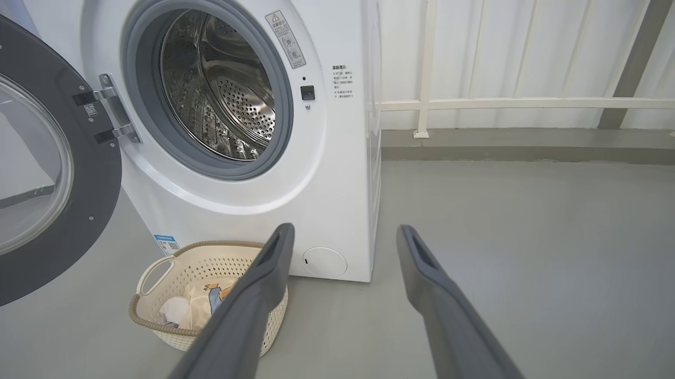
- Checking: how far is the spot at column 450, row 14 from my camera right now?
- The camera is 99.2 centimetres from the spot at column 450, row 14.
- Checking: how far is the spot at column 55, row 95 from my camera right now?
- The camera is 39.4 centimetres from the spot at column 55, row 95.
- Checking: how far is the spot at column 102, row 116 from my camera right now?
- The camera is 46.7 centimetres from the spot at column 102, row 116.
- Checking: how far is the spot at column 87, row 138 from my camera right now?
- The camera is 44.5 centimetres from the spot at column 87, row 138.
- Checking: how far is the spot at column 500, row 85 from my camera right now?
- The camera is 108.7 centimetres from the spot at column 500, row 85.
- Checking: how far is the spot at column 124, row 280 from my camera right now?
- The camera is 72.1 centimetres from the spot at column 124, row 280.
